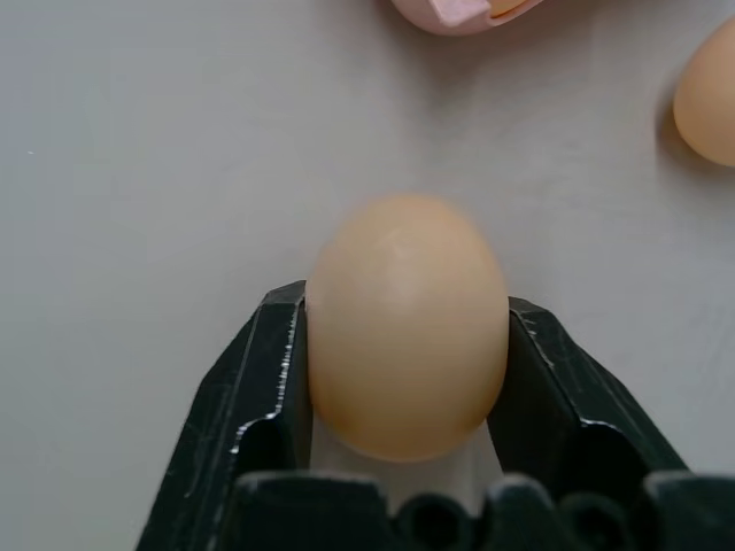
Say the depth of the loose egg at 404,311. No need to be exact. Tell me briefly.
Looks like 7 cm.
Estimate the camera's range to the spot at 277,373. No need to be exact. Answer in a sentence.
It's 7 cm away.
Depth to the spot at 356,131, please. No need to be exact. Tell me briefly.
Somewhere near 11 cm.
I want to know how far the spot at 481,330 is from the camera. No need to be exact. Tell me briefly.
7 cm or so.
Distance of the spot at 427,401 from the lens? No need to be exact. Answer in a sentence.
That's 7 cm.
